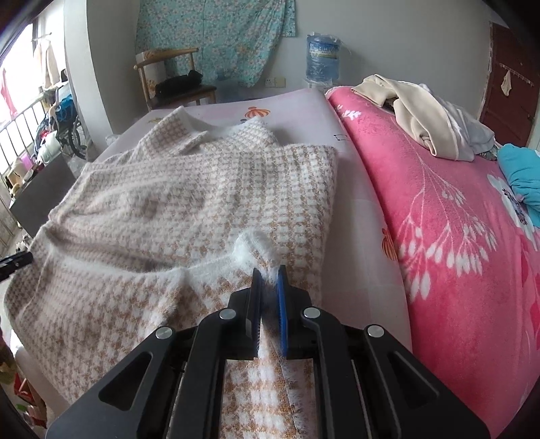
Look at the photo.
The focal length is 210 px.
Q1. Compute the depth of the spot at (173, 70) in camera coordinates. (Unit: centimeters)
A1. 126.7 cm.

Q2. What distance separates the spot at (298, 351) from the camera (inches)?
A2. It's about 2.5 in away.

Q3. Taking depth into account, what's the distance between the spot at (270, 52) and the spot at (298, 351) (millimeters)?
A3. Just about 1813 mm.

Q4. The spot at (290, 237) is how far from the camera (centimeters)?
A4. 16.4 cm or so.

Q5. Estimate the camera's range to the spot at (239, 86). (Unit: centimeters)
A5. Close to 145.0 cm.

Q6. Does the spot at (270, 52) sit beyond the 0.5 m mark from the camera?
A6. yep

